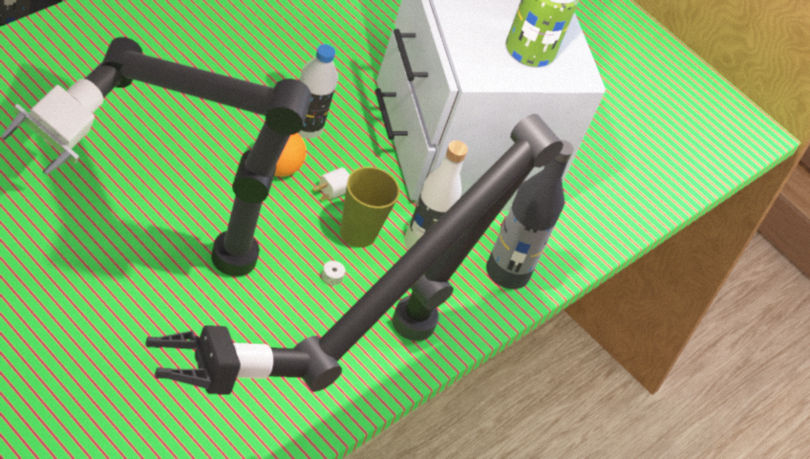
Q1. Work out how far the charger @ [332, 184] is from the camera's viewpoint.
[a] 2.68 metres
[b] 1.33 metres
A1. a

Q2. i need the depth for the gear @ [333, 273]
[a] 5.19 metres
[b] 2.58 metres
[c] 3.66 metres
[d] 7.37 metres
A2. b

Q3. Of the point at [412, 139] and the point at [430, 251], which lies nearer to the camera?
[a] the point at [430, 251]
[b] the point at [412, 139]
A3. a

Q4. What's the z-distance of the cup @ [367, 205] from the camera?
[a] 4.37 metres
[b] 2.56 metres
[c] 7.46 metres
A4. b

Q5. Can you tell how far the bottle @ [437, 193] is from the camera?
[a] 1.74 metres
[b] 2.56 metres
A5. b

